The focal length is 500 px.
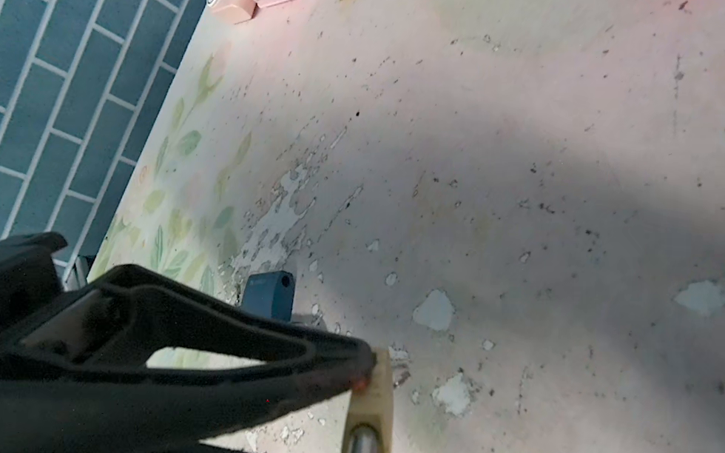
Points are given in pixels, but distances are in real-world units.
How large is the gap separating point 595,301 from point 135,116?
615 mm

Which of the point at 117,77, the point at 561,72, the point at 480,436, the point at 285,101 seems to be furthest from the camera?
the point at 117,77

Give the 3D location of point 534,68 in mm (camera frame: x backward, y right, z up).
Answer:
(-226, 76, 65)

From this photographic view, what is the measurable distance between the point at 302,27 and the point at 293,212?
0.496ft

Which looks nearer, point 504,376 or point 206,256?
point 504,376

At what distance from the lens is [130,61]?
615mm

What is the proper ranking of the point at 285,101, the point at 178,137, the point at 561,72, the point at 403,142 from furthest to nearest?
the point at 178,137 > the point at 285,101 > the point at 403,142 > the point at 561,72

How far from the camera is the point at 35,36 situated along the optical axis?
1.811 feet

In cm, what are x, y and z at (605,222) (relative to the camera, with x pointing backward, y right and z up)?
(-18.4, 8.8, 0.1)

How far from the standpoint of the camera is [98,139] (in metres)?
0.626

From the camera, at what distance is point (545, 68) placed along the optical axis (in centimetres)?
22.2

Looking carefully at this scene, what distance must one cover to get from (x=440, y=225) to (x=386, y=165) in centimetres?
5.5

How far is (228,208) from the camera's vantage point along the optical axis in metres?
0.393

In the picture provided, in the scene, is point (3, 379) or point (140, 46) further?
point (140, 46)

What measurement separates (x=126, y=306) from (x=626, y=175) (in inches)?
6.68

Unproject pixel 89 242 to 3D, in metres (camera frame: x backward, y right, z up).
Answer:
(-0.665, -0.369, -0.022)

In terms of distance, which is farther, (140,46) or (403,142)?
(140,46)

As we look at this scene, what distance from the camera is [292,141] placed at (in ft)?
1.158

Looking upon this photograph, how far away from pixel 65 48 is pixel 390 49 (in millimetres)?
456

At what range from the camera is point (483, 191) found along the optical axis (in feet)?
0.740

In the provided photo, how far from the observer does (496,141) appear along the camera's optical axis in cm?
22.9

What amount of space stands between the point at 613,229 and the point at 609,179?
0.018m

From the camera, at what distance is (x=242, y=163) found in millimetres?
399
